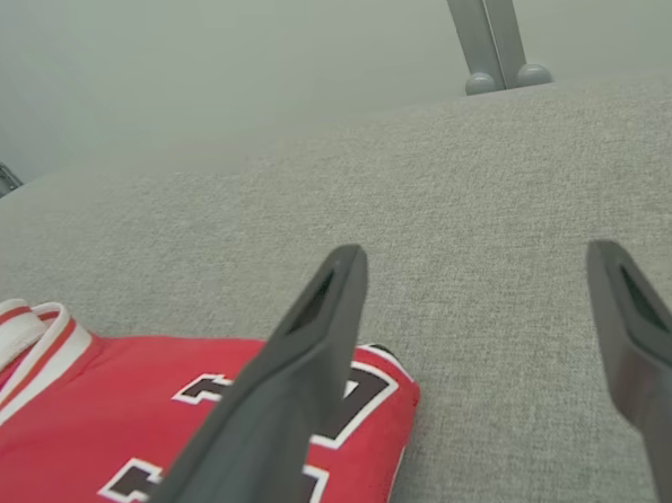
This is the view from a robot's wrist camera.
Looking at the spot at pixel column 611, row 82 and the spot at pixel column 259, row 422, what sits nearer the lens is the spot at pixel column 259, row 422.
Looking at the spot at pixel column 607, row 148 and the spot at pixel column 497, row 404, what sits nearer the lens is the spot at pixel column 497, row 404.
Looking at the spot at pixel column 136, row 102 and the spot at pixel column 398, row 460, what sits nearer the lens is the spot at pixel column 398, row 460.
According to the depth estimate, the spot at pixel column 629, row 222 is 20.1 centimetres from the camera.
